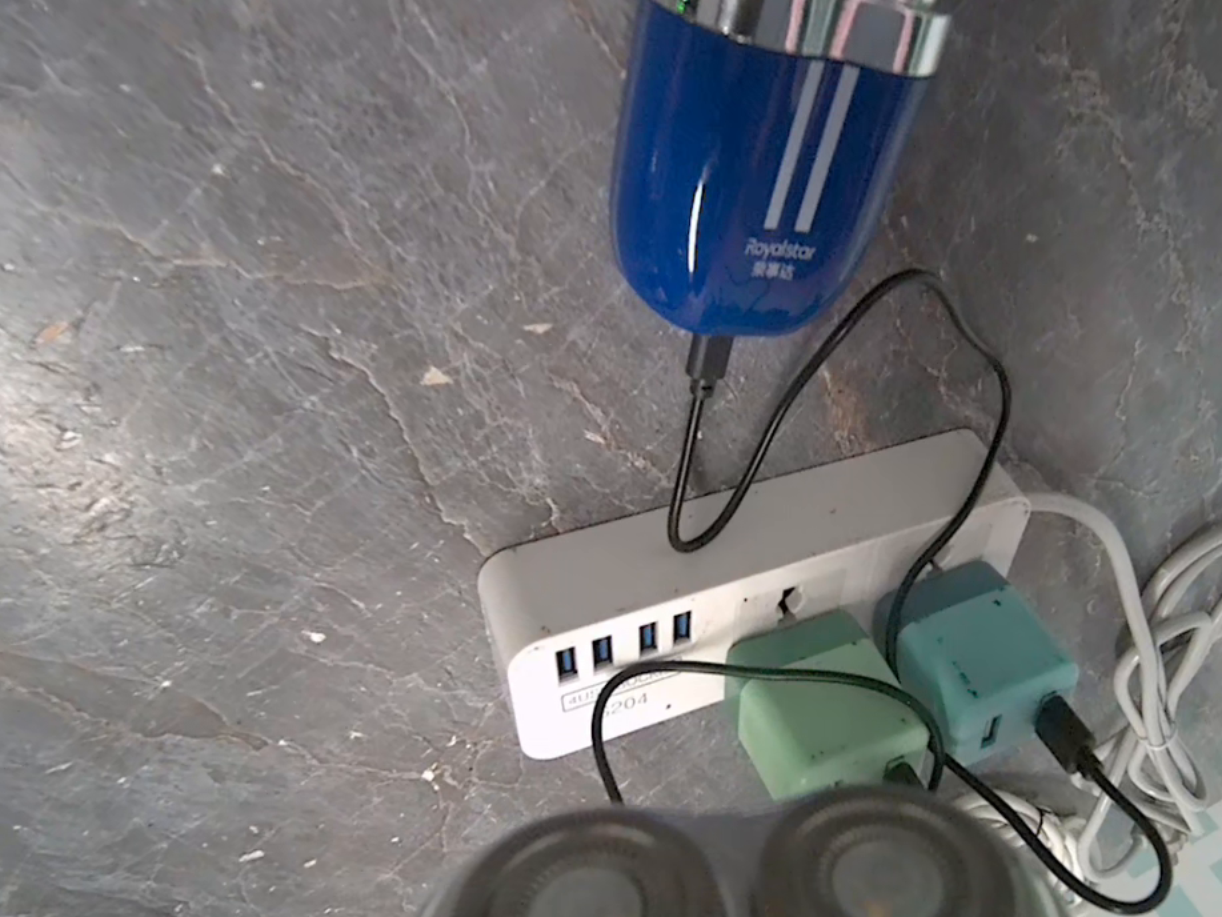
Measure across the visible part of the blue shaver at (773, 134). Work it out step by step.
Real size: about 5.1 cm
Opposite edges: (627, 94), (895, 168)
Size in the image = sqrt((895 - 627)^2 + (168 - 94)^2) = 278 px
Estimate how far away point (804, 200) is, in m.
0.163
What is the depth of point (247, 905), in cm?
28.2
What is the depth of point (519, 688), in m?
0.222
